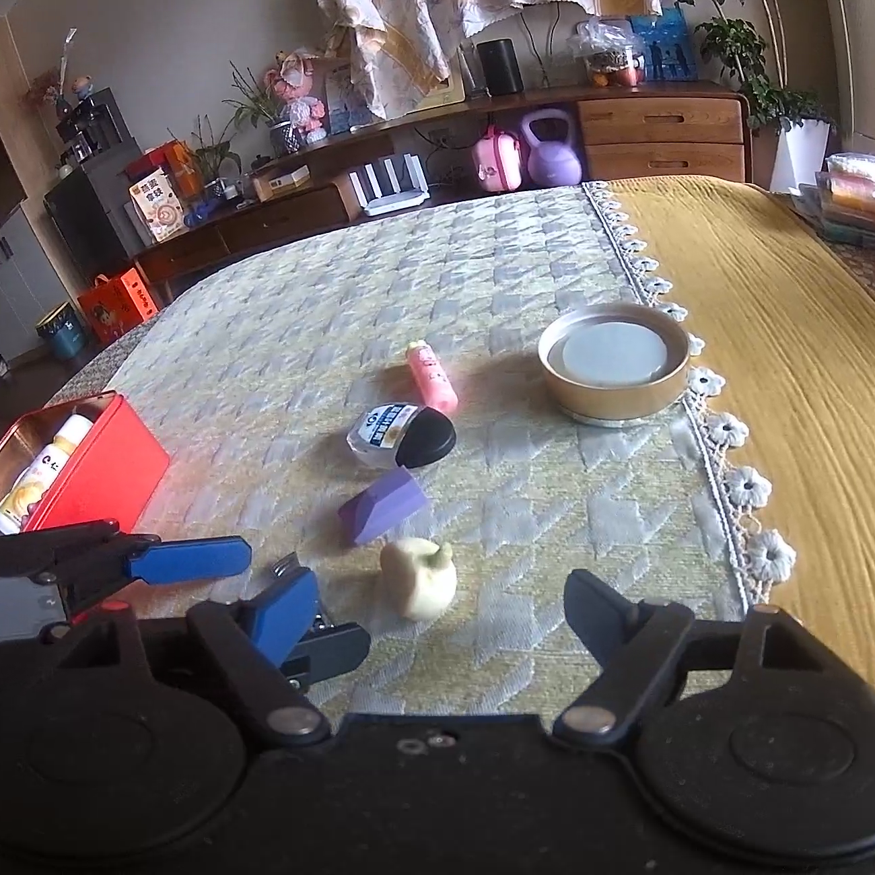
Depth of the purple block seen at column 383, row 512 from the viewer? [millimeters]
The purple block seen at column 383, row 512 is at a depth of 207 mm.
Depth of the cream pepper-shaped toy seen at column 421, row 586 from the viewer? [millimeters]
The cream pepper-shaped toy seen at column 421, row 586 is at a depth of 164 mm.
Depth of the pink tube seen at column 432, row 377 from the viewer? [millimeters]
The pink tube seen at column 432, row 377 is at a depth of 258 mm.
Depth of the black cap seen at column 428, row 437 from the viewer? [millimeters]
The black cap seen at column 428, row 437 is at a depth of 232 mm.
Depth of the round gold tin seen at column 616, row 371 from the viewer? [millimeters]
The round gold tin seen at column 616, row 371 is at a depth of 220 mm.
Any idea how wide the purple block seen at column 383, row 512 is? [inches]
The span of the purple block seen at column 383, row 512 from edge to edge is 0.8 in.
